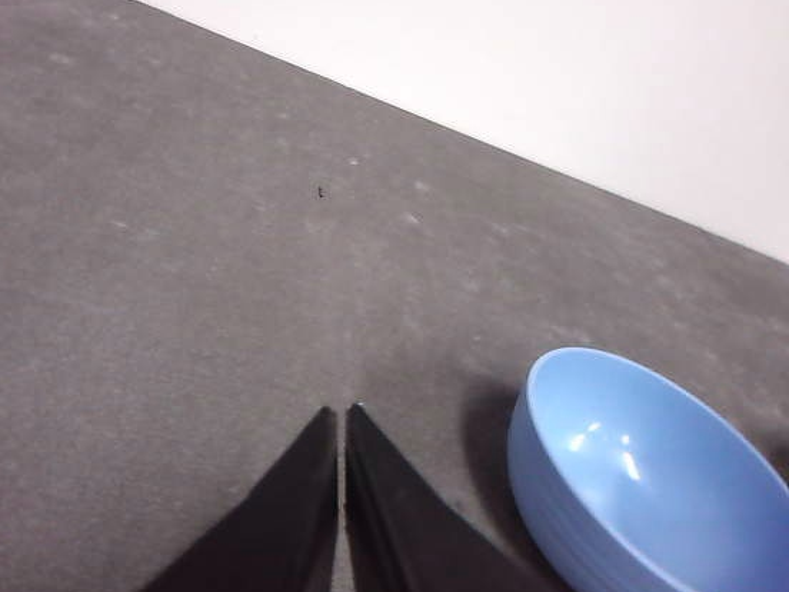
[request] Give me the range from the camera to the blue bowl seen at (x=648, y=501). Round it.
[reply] 13 in
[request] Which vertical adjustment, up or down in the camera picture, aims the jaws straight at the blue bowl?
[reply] down
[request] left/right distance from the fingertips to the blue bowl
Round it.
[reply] 6 in to the right
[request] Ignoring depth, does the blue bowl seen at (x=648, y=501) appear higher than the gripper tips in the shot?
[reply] no
